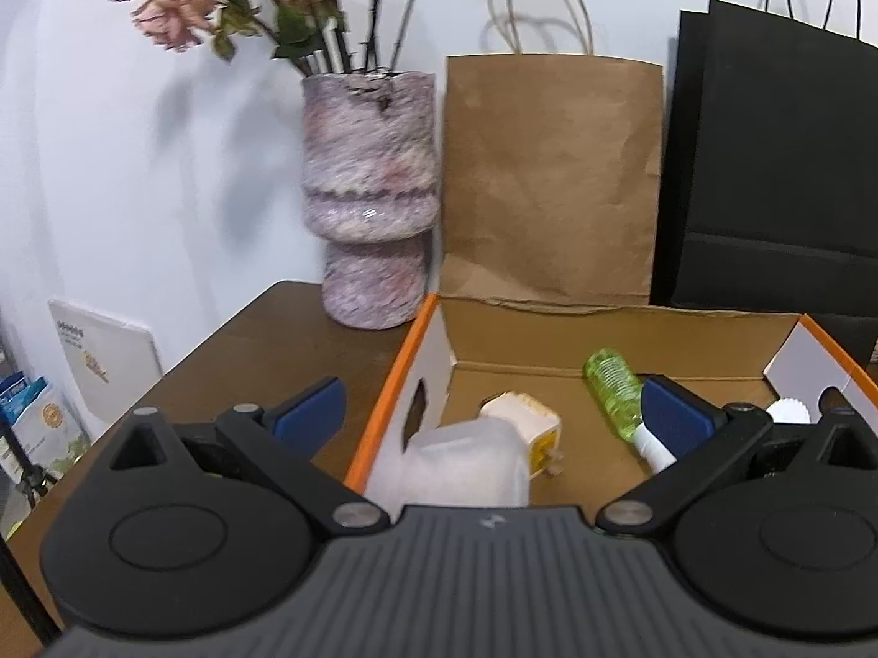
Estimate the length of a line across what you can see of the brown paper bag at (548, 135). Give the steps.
True size ≈ 20.5 cm
Edge pixels: (444, 130), (661, 141)
Size in pixels = √((661 - 444)² + (141 - 130)²) = 217 px
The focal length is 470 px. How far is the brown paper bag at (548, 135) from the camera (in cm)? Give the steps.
Distance = focal length · true size / size in pixels = 470 · 20.5 / 217 = 44.4 cm
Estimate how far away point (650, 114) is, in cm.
38.9
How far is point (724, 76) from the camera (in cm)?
31.9
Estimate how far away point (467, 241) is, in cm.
45.7
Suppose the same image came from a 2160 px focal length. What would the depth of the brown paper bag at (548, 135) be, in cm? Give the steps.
Distance = focal length · true size / size in pixels = 2160 · 20.5 / 217 = 204.1 cm
